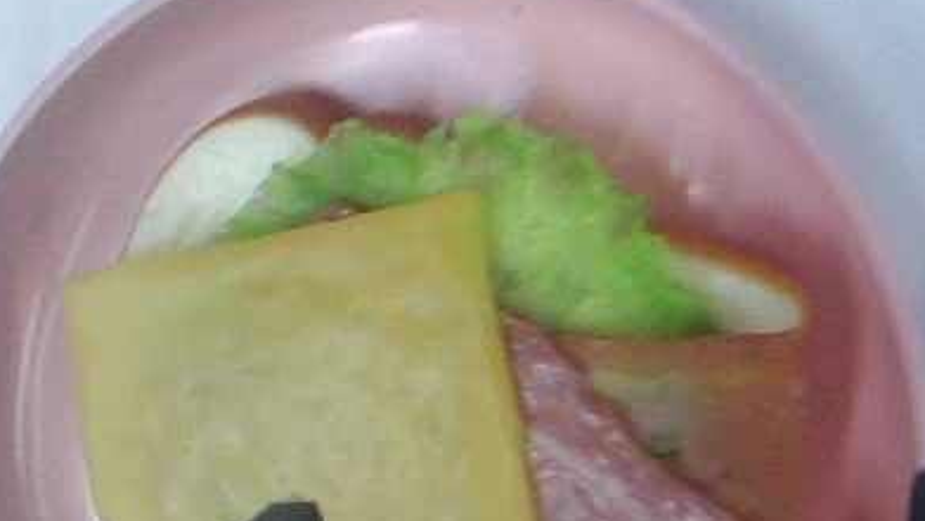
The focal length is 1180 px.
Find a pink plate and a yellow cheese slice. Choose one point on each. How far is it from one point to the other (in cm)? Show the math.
Pink plate: at (408, 17), depth ~ 24.4 cm
Yellow cheese slice: at (322, 365), depth ~ 22.6 cm
Offset across the image ~ 7.1 cm
Depth offset = 24.4 - 22.6 = 1.8 cm
Straight-line distance = sqrt(offset across the image**2 + depth offset**2) = sqrt(7.1**2 + 1.8**2) = 7.3 cm
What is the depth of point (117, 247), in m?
0.26
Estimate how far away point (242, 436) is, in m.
0.23
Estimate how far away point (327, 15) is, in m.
0.24
